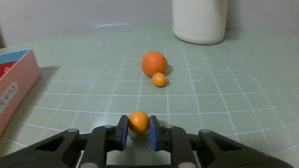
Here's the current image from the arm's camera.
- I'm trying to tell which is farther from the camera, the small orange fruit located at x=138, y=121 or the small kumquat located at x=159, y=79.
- the small kumquat
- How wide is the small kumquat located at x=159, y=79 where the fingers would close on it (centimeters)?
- 2.2 centimeters
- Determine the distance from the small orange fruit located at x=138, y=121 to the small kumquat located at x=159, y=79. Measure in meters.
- 0.104 meters
